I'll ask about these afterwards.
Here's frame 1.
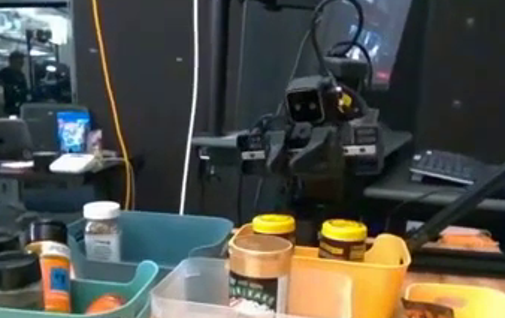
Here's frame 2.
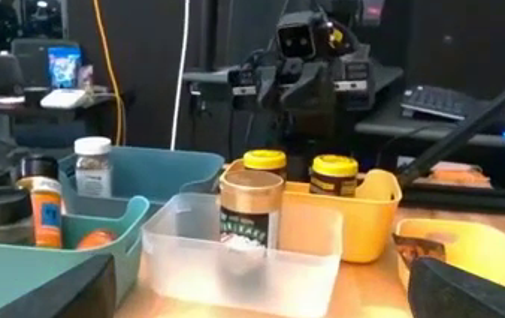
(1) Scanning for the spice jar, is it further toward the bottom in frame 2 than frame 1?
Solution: no
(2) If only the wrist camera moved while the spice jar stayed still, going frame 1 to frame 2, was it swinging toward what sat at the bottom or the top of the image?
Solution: the bottom
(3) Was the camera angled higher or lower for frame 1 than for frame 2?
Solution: higher
